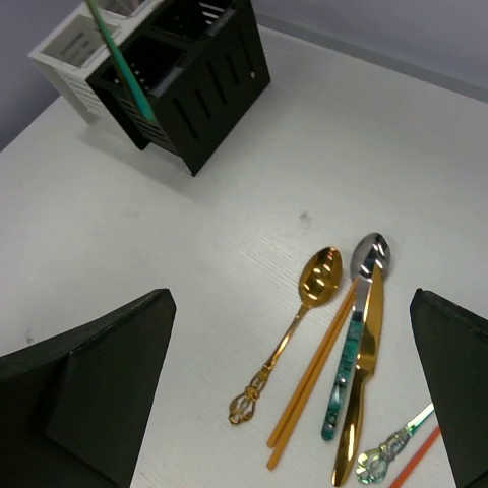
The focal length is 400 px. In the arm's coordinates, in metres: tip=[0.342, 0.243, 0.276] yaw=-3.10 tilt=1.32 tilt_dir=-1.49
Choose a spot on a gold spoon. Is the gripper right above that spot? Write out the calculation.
Gold spoon: pixel (320, 277)
Where the gripper would land: (332, 387)
Offset right in the image ≈ -0.007 m
Offset up in the image ≈ 0.106 m
Image right, in the arm's axes = (cos(yaw), sin(yaw)) = (cos(-3.10), sin(-3.10)) = (-0.999, -0.042)
Image up, in the arm's axes = (-sin(yaw), cos(yaw)) = (0.042, -0.999)
Move = offset right × image right + offset up × image up = -0.007 × (-0.999, -0.042) + 0.106 × (0.042, -0.999) = (0.011, -0.106) m
Target = tip + move = (0.342, 0.243) + (0.011, -0.106) = (0.353, 0.137) m
Distance to move = √(0.011² + (-0.106)²) = 0.107 m
Lined up (within 0.02 m)? 0.107 ≥ 0.02, so no
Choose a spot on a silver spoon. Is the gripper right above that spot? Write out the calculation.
Silver spoon: pixel (372, 251)
Where the gripper would land: (332, 387)
Offset right in the image ≈ 0.049 m
Offset up in the image ≈ 0.132 m
Image right, in the arm's axes = (cos(yaw), sin(yaw)) = (cos(-3.10), sin(-3.10)) = (-0.999, -0.042)
Image up, in the arm's axes = (-sin(yaw), cos(yaw)) = (0.042, -0.999)
Move = offset right × image right + offset up × image up = 0.049 × (-0.999, -0.042) + 0.132 × (0.042, -0.999) = (-0.043, -0.134) m
Target = tip + move = (0.342, 0.243) + (-0.043, -0.134) = (0.299, 0.109) m
Distance to move = √((-0.043)² + (-0.134)²) = 0.141 m
Lined up (within 0.02 m)? 0.141 ≥ 0.02, so no
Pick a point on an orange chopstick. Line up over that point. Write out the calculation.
Orange chopstick: pixel (420, 454)
Where the gripper would land: (332, 387)
Offset right in the image ≈ 0.076 m
Offset up in the image ≈ -0.058 m
Image right, in the arm's axes = (cos(yaw), sin(yaw)) = (cos(-3.10), sin(-3.10)) = (-0.999, -0.042)
Image up, in the arm's axes = (-sin(yaw), cos(yaw)) = (0.042, -0.999)
Move = offset right × image right + offset up × image up = 0.076 × (-0.999, -0.042) + (-0.058) × (0.042, -0.999) = (-0.078, 0.055) m
Target = tip + move = (0.342, 0.243) + (-0.078, 0.055) = (0.264, 0.298) m
Distance to move = √((-0.078)² + 0.055²) = 0.095 m
Lined up already (within 0.02 m)? 0.095 ≥ 0.02, so no
